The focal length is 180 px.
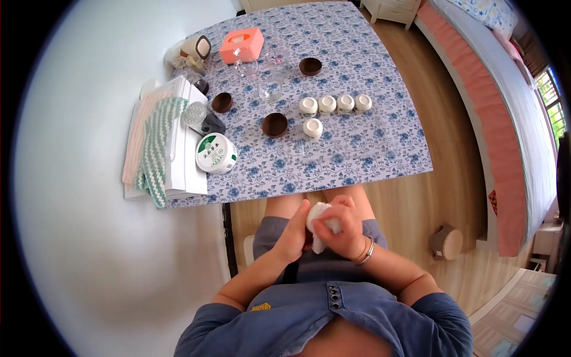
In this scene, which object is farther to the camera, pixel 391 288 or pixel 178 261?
pixel 178 261

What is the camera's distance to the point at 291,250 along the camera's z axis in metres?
0.27

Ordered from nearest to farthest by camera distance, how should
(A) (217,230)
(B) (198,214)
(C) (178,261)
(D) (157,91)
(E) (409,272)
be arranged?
1. (E) (409,272)
2. (D) (157,91)
3. (C) (178,261)
4. (B) (198,214)
5. (A) (217,230)

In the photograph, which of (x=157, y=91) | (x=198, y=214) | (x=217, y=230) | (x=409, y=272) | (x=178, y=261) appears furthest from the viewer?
(x=217, y=230)

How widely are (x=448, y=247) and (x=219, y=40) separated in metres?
1.58

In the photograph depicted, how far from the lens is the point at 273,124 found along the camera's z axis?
16.30 inches

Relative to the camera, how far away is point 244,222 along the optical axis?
1.04m

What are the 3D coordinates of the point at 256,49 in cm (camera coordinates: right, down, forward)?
(-11.3, -39.6, 44.6)

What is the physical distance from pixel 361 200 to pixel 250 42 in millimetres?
539

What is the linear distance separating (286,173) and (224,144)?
15.8 cm

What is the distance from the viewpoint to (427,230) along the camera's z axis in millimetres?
889

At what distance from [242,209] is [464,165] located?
1.69 metres

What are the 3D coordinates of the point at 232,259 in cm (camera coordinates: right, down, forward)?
(-36.2, 47.3, 96.0)

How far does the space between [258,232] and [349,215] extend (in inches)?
11.61

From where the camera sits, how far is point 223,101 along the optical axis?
1.434 feet

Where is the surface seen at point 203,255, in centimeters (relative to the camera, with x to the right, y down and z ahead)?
(-40.5, 33.8, 69.2)

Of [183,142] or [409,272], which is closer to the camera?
[409,272]

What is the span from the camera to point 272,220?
0.45m

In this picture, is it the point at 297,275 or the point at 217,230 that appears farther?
the point at 217,230

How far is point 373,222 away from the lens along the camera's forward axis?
1.319 feet

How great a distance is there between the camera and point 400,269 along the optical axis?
0.26 m

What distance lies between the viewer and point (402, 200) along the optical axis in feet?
3.06

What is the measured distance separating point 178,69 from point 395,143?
803mm
